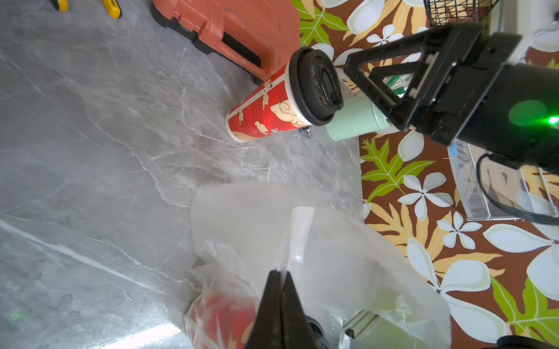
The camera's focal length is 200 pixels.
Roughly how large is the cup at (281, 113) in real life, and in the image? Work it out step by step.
Real span ≈ 15.1 cm
Edge pixels: (253, 139), (334, 67)
Span in pixels = sqrt((334 - 253)^2 + (139 - 67)^2) = 108 px
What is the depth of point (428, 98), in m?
0.13
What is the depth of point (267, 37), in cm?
35.7
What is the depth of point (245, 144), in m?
0.37
